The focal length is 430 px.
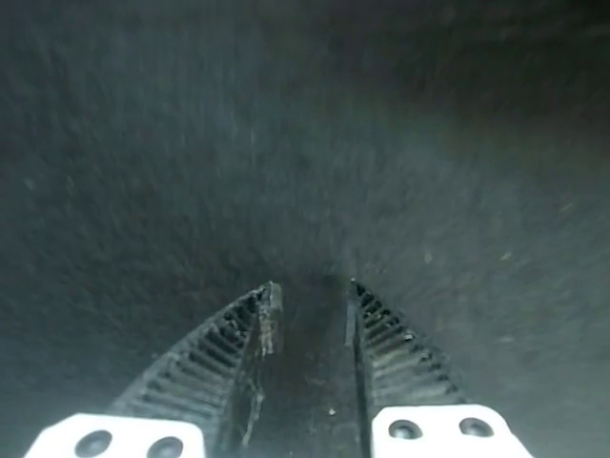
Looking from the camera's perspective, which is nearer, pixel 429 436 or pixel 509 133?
pixel 429 436

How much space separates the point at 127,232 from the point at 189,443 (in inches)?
3.35

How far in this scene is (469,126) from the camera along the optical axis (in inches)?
5.87

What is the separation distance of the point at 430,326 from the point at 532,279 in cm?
3.8

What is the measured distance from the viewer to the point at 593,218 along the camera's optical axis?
14.8 centimetres

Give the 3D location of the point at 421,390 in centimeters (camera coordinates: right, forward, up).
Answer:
(2.4, 8.8, -3.4)

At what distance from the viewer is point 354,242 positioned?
14.4cm

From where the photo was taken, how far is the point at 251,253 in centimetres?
14.3

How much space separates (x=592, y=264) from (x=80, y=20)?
0.191 metres

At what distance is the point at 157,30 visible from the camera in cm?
14.7

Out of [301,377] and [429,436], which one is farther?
[301,377]

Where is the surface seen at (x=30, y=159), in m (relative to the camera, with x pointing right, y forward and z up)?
(-0.088, 0.142, 0.020)

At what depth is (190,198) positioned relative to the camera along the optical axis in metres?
0.143

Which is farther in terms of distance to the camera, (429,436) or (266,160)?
(266,160)

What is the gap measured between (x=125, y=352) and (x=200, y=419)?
0.202 ft

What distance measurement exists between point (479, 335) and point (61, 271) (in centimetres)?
13.7

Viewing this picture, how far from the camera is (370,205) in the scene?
145mm

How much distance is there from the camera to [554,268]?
0.480 ft

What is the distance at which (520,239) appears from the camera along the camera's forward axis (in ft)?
0.481

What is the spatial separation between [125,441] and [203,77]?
0.113 metres

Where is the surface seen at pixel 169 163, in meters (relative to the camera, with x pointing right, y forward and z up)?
(-0.044, 0.144, 0.019)
